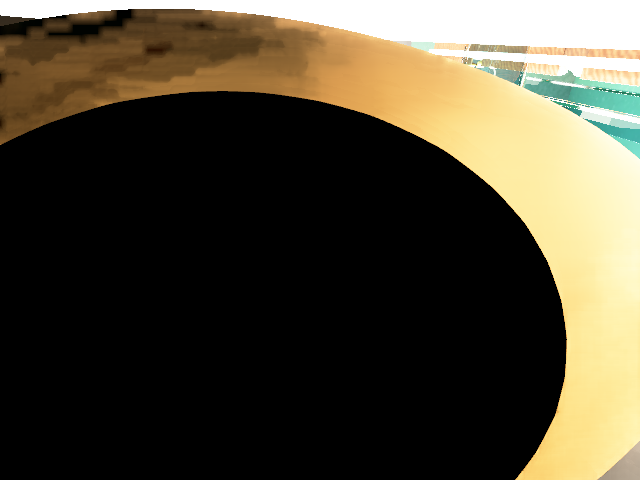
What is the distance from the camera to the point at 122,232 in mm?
73

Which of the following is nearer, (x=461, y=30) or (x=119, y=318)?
(x=119, y=318)

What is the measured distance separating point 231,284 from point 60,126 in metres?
0.045

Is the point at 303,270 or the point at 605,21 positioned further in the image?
the point at 605,21

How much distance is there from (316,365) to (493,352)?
0.027 metres

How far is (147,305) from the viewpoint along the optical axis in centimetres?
6.5

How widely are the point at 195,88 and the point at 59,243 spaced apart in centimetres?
6.1

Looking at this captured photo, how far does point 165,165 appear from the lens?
0.292 ft

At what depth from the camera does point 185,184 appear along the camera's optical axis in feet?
0.295

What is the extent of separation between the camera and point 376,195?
99mm

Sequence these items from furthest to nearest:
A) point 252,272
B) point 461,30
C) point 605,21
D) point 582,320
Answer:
point 461,30 > point 605,21 > point 252,272 > point 582,320

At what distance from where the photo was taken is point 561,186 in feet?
0.066

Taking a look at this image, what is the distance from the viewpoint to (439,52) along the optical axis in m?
3.884

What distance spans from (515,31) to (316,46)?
18.7 cm

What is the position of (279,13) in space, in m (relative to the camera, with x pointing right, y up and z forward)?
(-0.019, 0.108, 0.175)

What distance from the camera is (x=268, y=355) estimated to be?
2.45 inches

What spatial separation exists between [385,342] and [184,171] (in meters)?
0.063

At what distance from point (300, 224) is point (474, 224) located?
4.2 cm

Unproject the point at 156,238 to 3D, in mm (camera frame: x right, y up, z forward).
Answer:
(-34, 0, 77)

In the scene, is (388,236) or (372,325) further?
(388,236)

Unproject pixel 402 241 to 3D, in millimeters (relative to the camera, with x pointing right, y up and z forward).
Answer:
(20, 0, 91)

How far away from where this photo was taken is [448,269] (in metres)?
0.080

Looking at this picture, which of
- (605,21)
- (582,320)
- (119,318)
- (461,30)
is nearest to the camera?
(582,320)
